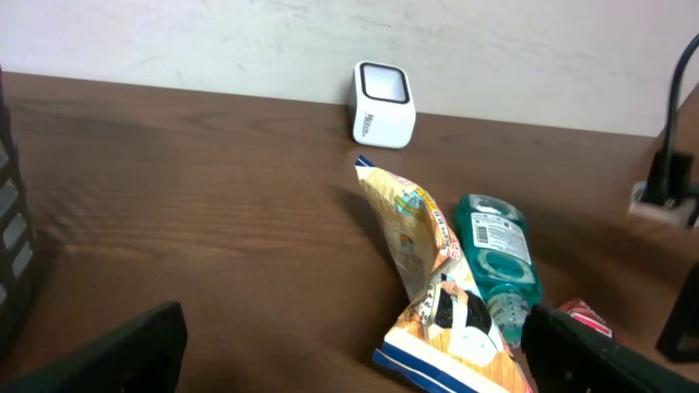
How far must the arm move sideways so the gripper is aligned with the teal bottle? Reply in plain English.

Around 13.4 cm right.

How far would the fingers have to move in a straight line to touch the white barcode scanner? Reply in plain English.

43.6 cm in a straight line.

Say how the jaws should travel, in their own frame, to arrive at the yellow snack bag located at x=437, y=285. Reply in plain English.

Go 5.5 cm right, 7.8 cm down and 10.9 cm forward.

